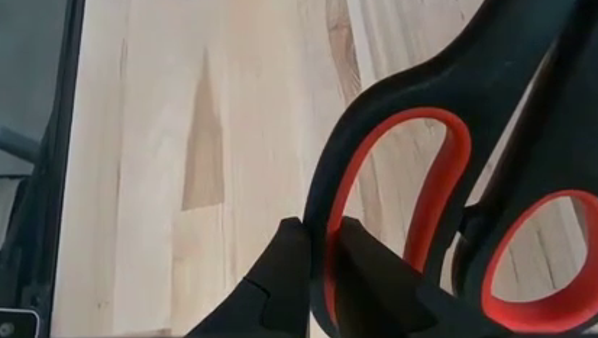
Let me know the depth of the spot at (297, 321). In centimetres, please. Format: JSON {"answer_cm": 6.3}
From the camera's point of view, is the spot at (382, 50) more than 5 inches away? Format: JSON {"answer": true}
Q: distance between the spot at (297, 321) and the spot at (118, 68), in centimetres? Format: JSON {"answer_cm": 33.2}
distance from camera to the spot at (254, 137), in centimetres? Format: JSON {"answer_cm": 28.3}
